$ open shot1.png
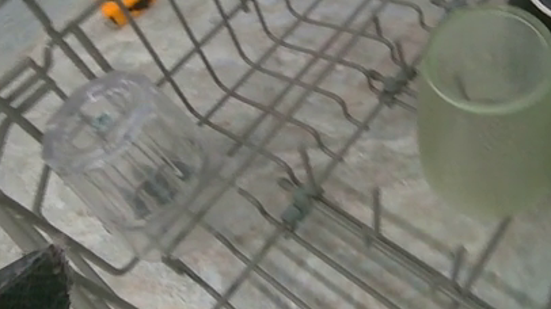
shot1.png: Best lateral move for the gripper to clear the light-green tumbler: left.
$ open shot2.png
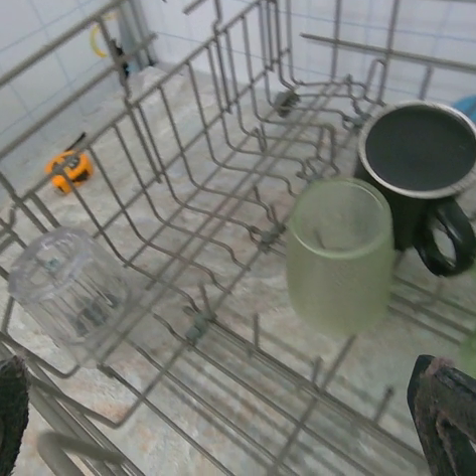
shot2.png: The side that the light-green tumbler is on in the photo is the right.
